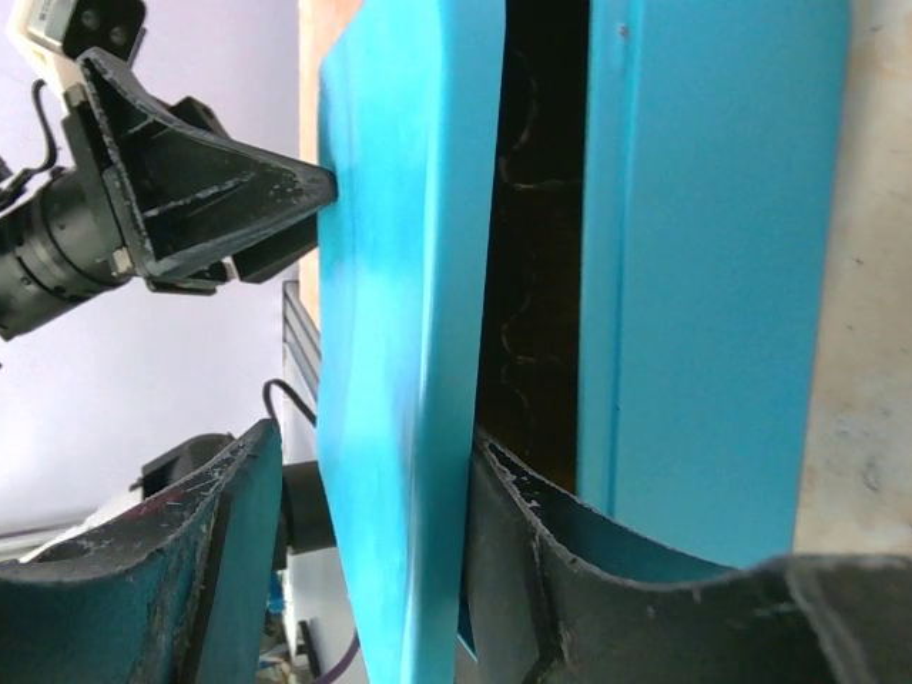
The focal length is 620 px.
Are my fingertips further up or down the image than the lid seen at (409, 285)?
down

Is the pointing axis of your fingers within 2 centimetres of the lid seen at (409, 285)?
no

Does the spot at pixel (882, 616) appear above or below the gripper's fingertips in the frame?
below

